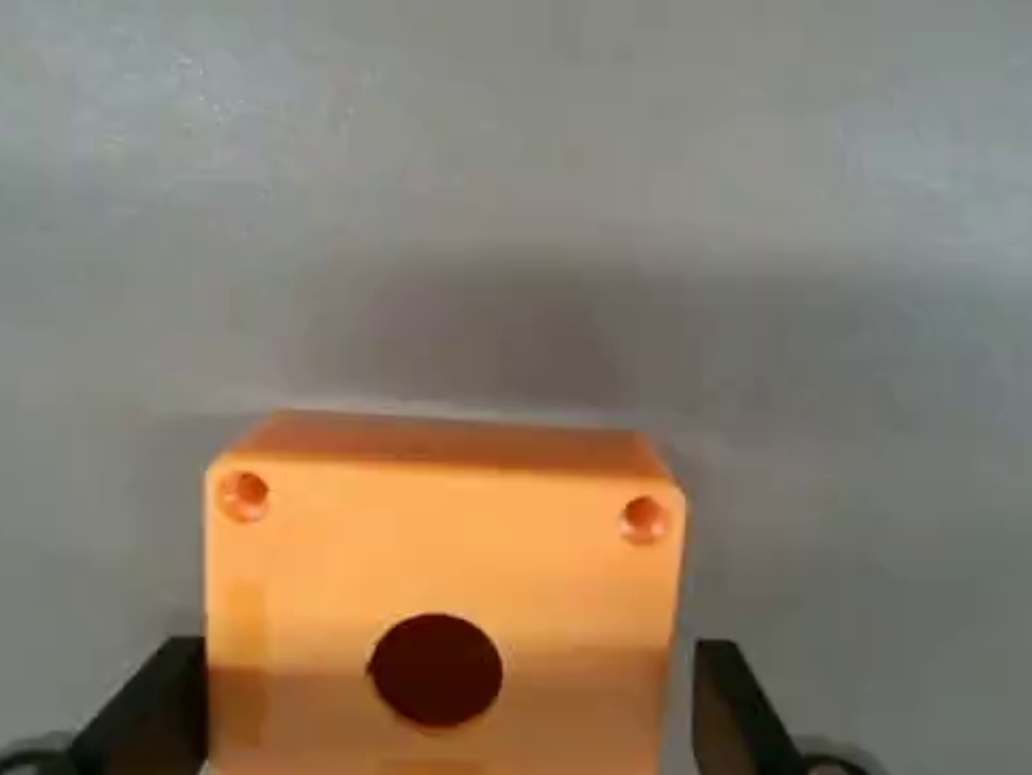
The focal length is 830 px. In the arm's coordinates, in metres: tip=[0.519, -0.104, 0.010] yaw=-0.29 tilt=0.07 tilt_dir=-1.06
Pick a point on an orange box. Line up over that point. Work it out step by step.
Orange box: at (437, 759)
Going straight down, the gripper lands at: (457, 652)
Gap right in the image ≈ -0.003 m
Gap up in the image ≈ -0.009 m
Image right, in the arm's axes = (cos(yaw), sin(yaw)) = (cos(-0.29), sin(-0.29)) = (0.958, -0.286)
Image up, in the arm's axes = (-sin(yaw), cos(yaw)) = (0.286, 0.958)
Move = gap right · image right + gap up · image up = -0.003 · (0.958, -0.286) + (-0.009) · (0.286, 0.958) = (-0.005, -0.008) m
New position = tip + move = (0.519, -0.104) + (-0.005, -0.008) = (0.514, -0.112) m
Length of the move = √((-0.005)² + (-0.008)²) = 0.009 m
Lined up already (within 0.02 m)? 0.009 < 0.02, so yes
